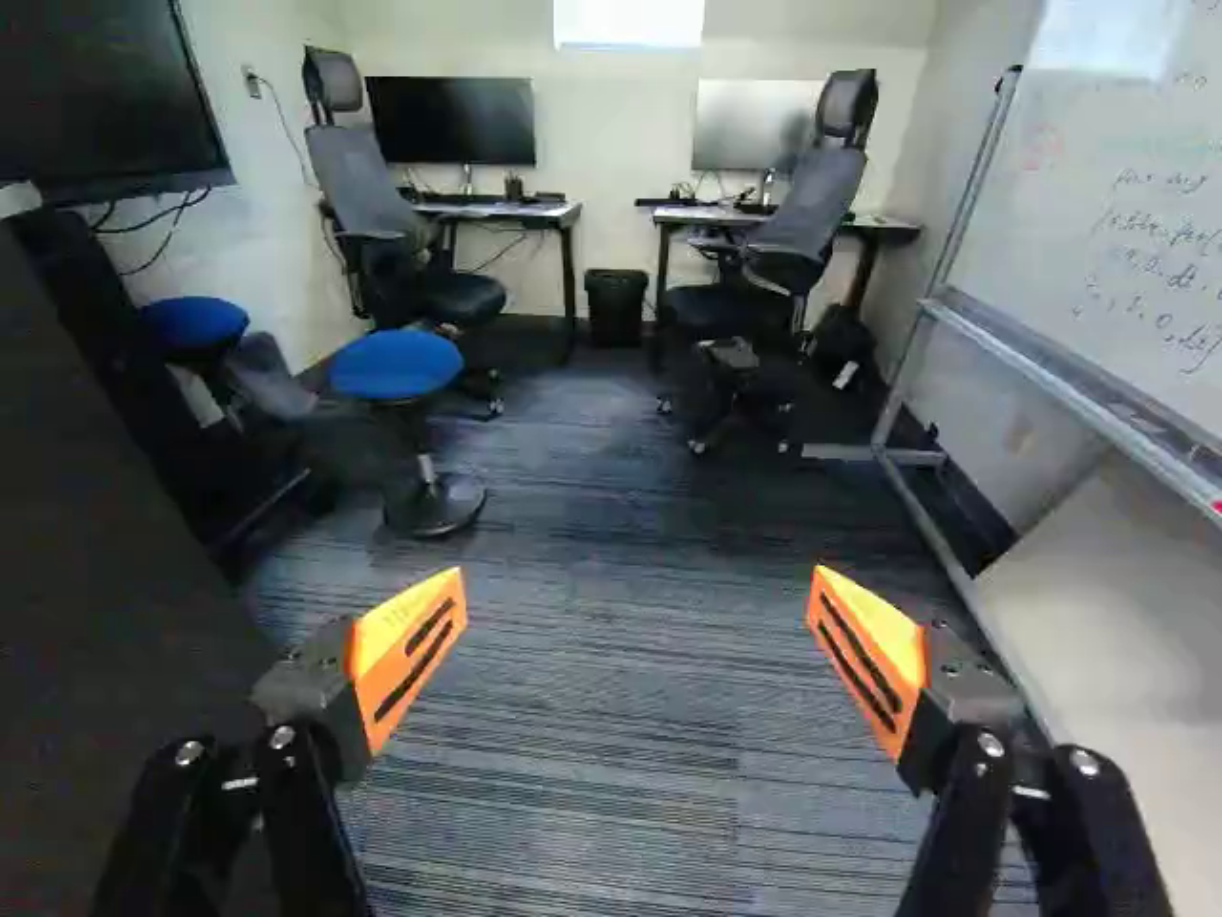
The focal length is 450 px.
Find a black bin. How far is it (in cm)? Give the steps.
Location: (617, 291)
Opposite edges: (616, 270), (616, 346)
Span in the image = 346 - 270 = 76 px
Actual span ≈ 42.8 cm
Distance = focal length * actual span / span in the image = 450 * 42.8 / 76 = 253.4 cm
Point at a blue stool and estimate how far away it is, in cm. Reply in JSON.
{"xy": [388, 371], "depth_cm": 112.4}
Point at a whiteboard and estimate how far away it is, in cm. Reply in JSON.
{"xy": [1093, 239], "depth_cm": 88.1}
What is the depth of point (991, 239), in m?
1.179
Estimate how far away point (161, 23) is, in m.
1.046
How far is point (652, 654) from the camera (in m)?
1.137
